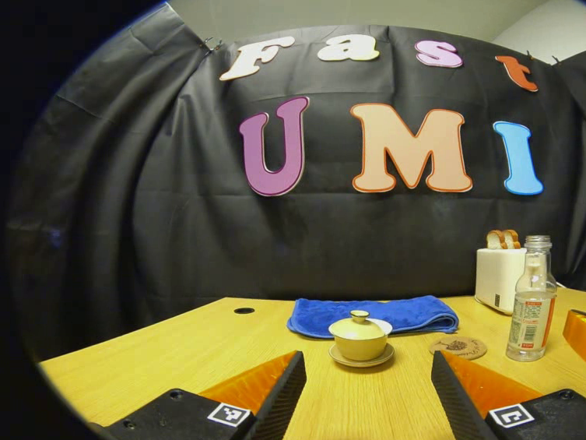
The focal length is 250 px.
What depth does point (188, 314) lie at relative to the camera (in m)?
0.544

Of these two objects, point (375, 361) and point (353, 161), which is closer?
point (375, 361)

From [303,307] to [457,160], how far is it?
23.92 inches

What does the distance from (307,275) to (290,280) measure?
56 mm

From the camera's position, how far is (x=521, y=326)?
178 millimetres

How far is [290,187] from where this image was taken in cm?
69.5

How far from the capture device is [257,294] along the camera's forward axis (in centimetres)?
72.9

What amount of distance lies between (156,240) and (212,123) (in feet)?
1.598

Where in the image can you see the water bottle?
(532, 306)

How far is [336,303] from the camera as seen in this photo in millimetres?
510

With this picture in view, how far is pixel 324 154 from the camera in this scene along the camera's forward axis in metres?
0.694

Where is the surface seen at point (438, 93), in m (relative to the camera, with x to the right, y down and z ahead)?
(0.425, -0.499, 0.620)

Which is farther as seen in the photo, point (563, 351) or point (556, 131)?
point (556, 131)

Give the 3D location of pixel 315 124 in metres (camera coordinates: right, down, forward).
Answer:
(0.050, -0.333, 0.715)

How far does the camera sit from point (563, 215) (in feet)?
1.454

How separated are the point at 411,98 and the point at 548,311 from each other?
0.753 meters

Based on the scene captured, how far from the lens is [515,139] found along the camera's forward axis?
0.528 meters
